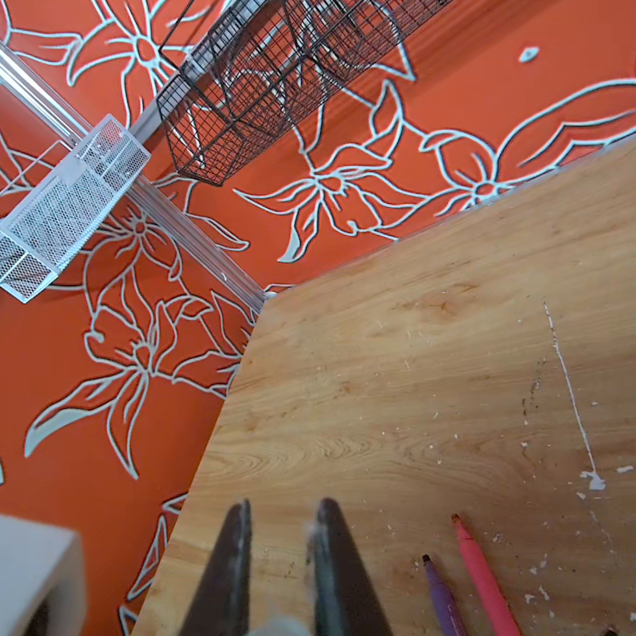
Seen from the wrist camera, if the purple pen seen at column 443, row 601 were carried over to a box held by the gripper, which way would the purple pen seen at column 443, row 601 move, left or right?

Left

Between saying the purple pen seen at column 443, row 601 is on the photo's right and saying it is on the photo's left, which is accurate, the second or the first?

The first

